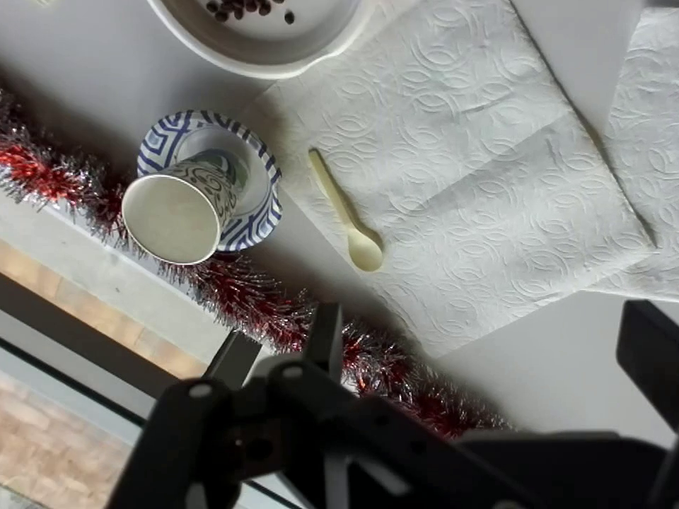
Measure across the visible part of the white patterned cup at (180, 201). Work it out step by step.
True span ≈ 11.1 cm
Edge pixels: (153, 255), (206, 150)
Span in the image = √((206 − 153)² + (255 − 150)²) = 118 px
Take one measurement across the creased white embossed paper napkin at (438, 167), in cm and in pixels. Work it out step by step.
True span ≈ 33.3 cm
Edge pixels: (364, 41), (525, 314)
Span in the image = √((525 − 364)² + (314 − 41)²) = 317 px
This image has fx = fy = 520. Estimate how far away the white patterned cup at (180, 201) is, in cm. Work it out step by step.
Distance from the camera = focal length × true span ÷ span in the image = 520 × 11.1 ÷ 118 = 48.9 cm
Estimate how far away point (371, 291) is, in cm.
59.9
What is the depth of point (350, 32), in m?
0.452
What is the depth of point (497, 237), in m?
0.541
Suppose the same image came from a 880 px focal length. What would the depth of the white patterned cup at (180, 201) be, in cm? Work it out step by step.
Distance from the camera = focal length × true span ÷ span in the image = 880 × 11.1 ÷ 118 = 82.8 cm
